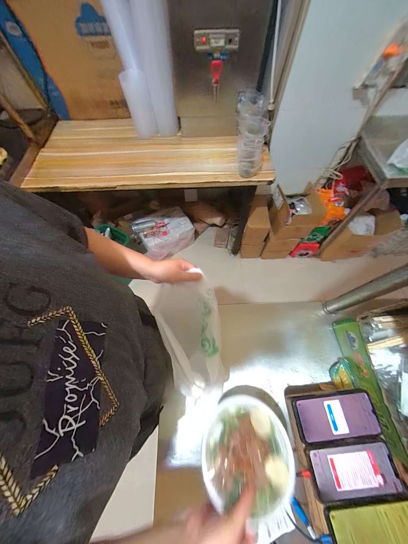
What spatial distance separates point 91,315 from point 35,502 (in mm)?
148

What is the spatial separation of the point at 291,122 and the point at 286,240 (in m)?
0.66

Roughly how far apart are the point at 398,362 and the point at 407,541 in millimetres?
282

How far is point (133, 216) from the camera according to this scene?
144.4 cm

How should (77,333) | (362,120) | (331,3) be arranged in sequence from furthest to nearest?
1. (362,120)
2. (331,3)
3. (77,333)

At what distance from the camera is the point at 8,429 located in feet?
0.45

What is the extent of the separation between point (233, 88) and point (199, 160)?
32.5 cm

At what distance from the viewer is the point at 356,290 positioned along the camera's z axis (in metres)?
0.44

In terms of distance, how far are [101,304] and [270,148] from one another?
110.9cm

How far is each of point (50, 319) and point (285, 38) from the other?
1.13 m

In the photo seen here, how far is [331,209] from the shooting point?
1103 mm

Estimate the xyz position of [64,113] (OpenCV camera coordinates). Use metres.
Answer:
(-0.771, -0.875, 1.027)

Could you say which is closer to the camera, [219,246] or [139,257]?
[139,257]

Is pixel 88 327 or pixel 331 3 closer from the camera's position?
pixel 88 327

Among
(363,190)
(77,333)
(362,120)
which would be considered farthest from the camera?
(363,190)

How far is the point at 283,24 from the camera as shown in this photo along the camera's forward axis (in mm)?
638

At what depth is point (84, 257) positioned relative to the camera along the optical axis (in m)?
0.27

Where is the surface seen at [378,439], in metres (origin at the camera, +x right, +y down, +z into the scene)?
(0.337, 0.324, 0.360)

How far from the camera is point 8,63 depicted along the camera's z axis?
0.83m

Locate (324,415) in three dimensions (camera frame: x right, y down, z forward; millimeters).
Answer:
(246, 293, 379)

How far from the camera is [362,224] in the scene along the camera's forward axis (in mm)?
1311

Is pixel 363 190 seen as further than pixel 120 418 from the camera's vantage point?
Yes

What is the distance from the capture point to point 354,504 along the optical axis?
1.073 ft
